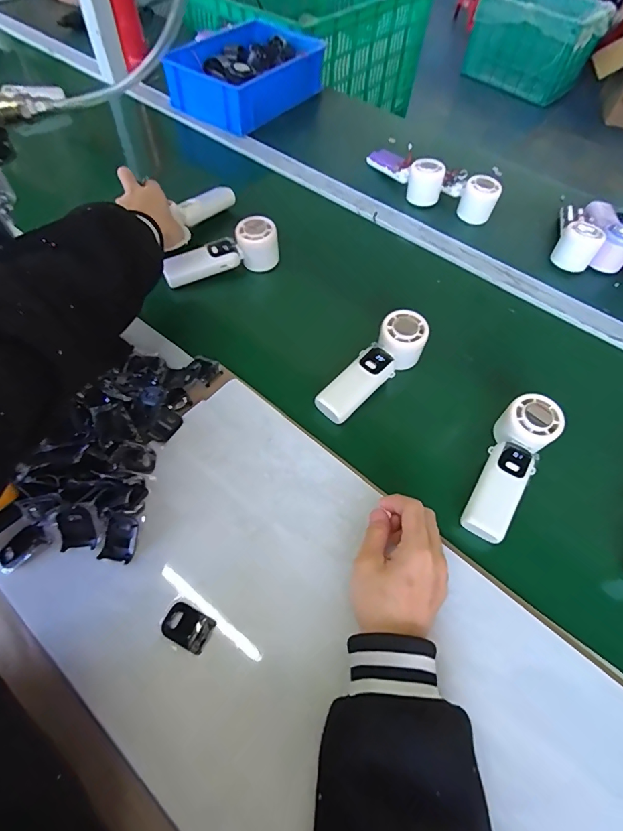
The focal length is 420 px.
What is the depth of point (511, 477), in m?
0.427
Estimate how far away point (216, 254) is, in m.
0.583
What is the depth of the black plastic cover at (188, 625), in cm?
36.5
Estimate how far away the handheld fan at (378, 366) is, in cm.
50.6
